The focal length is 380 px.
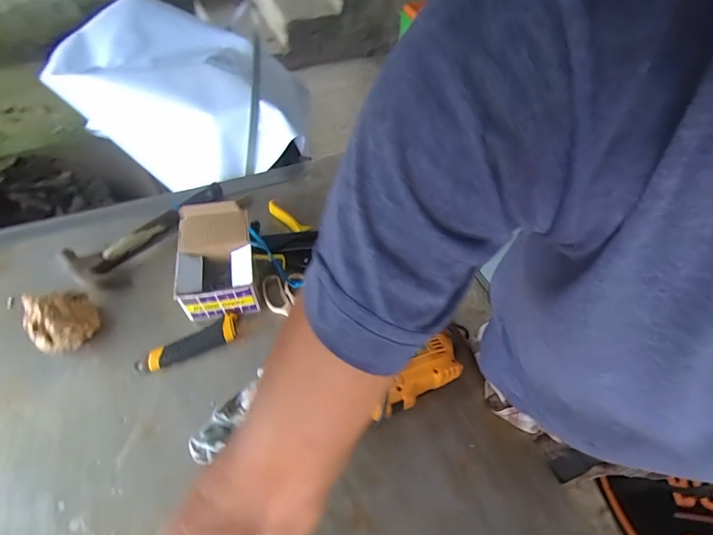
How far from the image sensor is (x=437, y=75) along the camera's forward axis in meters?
0.143

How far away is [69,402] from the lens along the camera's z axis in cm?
51.5

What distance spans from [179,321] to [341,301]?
0.530m

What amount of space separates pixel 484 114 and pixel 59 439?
2.053 ft

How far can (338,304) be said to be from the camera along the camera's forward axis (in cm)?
17.6

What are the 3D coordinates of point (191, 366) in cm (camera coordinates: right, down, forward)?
(-24.5, 14.6, 56.1)

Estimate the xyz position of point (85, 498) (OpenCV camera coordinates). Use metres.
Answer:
(-0.335, 0.286, 0.469)

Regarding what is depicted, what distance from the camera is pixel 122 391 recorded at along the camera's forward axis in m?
0.529

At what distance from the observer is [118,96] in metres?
0.964

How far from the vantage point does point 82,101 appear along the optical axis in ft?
3.232

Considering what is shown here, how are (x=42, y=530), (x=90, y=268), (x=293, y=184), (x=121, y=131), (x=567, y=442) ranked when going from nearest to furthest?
(x=567, y=442) < (x=42, y=530) < (x=90, y=268) < (x=293, y=184) < (x=121, y=131)

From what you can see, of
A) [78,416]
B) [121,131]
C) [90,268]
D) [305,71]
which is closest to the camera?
[78,416]

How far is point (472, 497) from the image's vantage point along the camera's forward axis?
485 mm

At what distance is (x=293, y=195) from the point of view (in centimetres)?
79.9

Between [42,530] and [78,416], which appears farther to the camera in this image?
[78,416]

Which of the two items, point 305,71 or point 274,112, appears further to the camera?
point 305,71

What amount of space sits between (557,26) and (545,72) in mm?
15

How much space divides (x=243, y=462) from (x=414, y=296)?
13.4 cm

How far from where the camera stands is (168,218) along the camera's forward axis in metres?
0.702

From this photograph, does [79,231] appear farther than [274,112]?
No

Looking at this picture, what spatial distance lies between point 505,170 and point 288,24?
2.794 m

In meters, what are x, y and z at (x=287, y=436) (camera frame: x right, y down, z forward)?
(-0.037, 0.089, 0.200)

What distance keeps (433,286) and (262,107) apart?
2.635 ft
